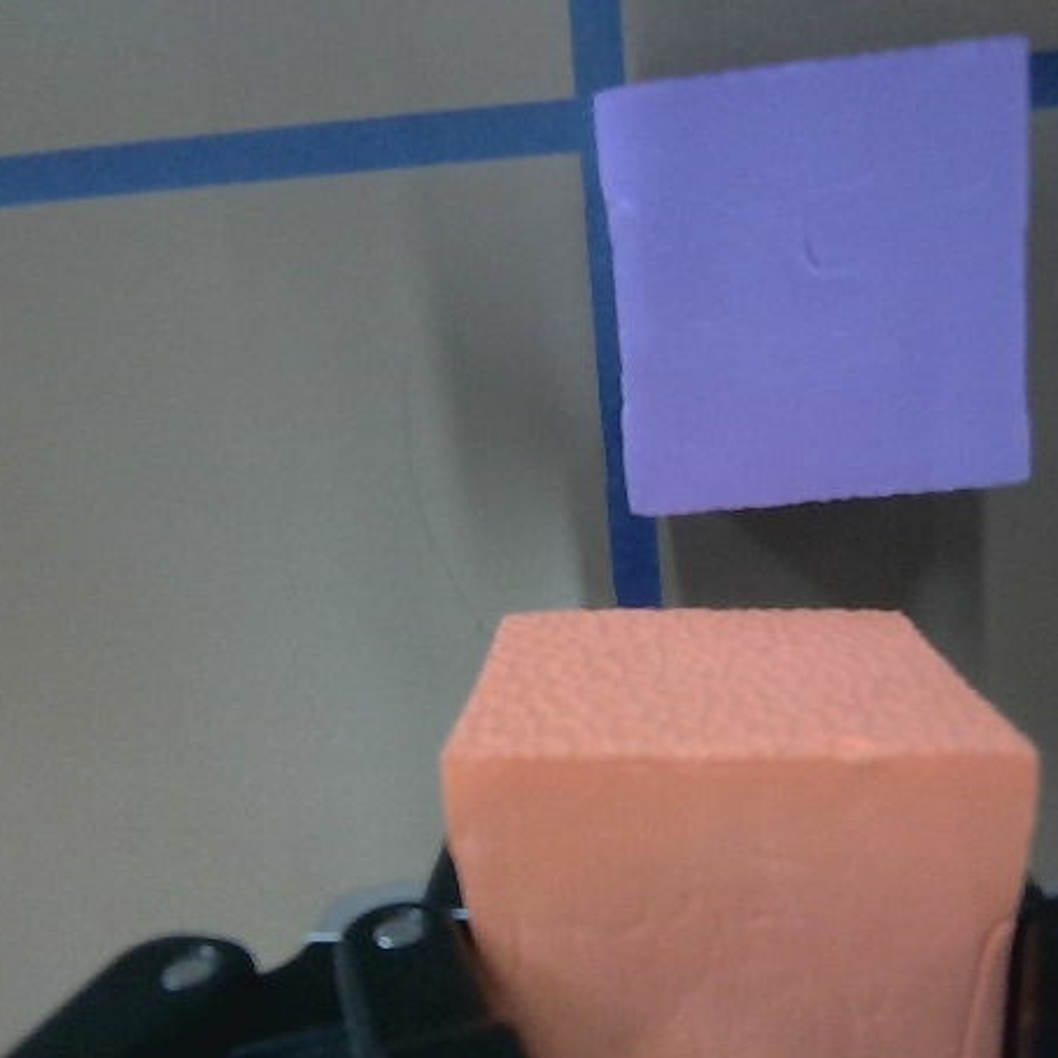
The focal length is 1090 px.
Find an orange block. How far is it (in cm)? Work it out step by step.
Pixel: (739, 828)
Edge pixels: (457, 864), (1026, 864)
Size in the image = 1026 - 457 = 569 px
Actual size ≈ 5.7 cm
Distance = focal length × actual size / size in the image = 1090 × 5.7 / 569 = 10.9 cm
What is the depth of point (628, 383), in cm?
15.9
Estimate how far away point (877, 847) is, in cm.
10.8
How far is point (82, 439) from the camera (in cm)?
23.4
